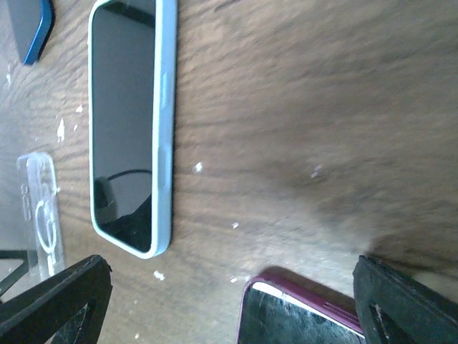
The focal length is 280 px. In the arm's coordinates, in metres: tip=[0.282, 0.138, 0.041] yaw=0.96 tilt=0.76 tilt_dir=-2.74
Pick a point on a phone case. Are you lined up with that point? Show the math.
Phone case: at (348, 319)
Where the gripper would land if lowered straight down: (276, 249)
Error right in the picture ≈ 0.030 m
Error up in the picture ≈ -0.019 m
Picture right, in the arm's axes = (cos(yaw), sin(yaw)) = (cos(0.96), sin(0.96)) = (0.574, 0.819)
Picture up, in the arm's axes = (-sin(yaw), cos(yaw)) = (-0.819, 0.574)
Move = error right × picture right + error up × picture up = 0.030 × (0.574, 0.819) + (-0.019) × (-0.819, 0.574) = (0.033, 0.014) m
Target = tip + move = (0.282, 0.138) + (0.033, 0.014) = (0.315, 0.152) m
Length of the move = √(0.033² + 0.014²) = 0.036 m
Lined up (within 0.02 m)? 0.036 ≥ 0.02, so no
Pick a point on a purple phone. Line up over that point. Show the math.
Purple phone: at (280, 312)
Where the gripper would land if lowered straight down: (276, 249)
Error right in the picture ≈ 0.004 m
Error up in the picture ≈ -0.025 m
Picture right, in the arm's axes = (cos(yaw), sin(yaw)) = (cos(0.96), sin(0.96)) = (0.574, 0.819)
Picture up, in the arm's axes = (-sin(yaw), cos(yaw)) = (-0.819, 0.574)
Move = error right × picture right + error up × picture up = 0.004 × (0.574, 0.819) + (-0.025) × (-0.819, 0.574) = (0.023, -0.011) m
Target = tip + move = (0.282, 0.138) + (0.023, -0.011) = (0.305, 0.127) m
Length of the move = √(0.023² + (-0.011)²) = 0.025 m
Lined up before the move (within 0.02 m)? 0.025 ≥ 0.02, so no
